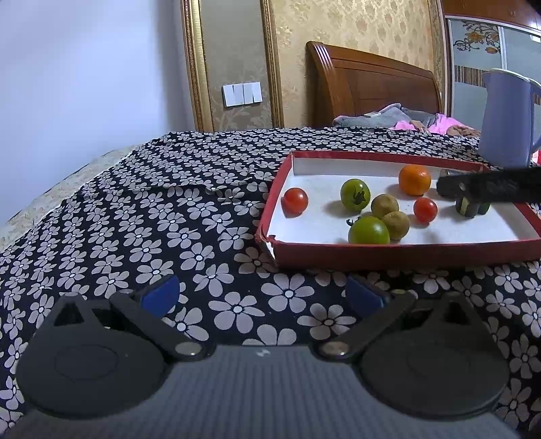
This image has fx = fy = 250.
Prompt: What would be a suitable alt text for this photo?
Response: A robot gripper faces a red-rimmed tray of small round produce on a table with a black-and-white floral cloth.

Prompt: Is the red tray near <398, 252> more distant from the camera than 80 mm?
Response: yes

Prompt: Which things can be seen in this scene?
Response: There is a dark gripper, a floral tablecloth, a tray holding red, orange, green and brownish round items, a blue-grey container, a curved wooden panel, some crumpled fabric and a wall switch panel.

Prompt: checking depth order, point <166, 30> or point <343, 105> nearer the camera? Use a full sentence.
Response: Point <166, 30> and point <343, 105> differ in depth, and the closer of them is point <166, 30>.

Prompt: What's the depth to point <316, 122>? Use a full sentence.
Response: From where the picture was taken, point <316, 122> is about 1217 mm away.

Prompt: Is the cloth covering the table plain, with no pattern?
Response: No, it's floral

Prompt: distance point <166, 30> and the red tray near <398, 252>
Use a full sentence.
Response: distance from point <166, 30> to the red tray near <398, 252> is roughly 1052 mm

